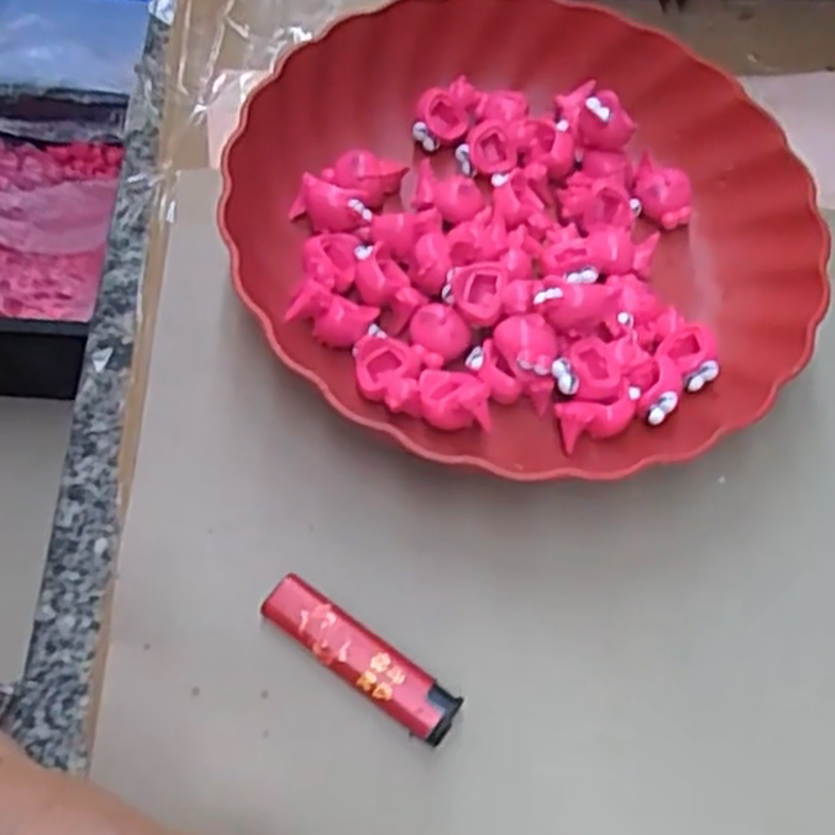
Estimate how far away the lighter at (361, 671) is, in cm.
32.4
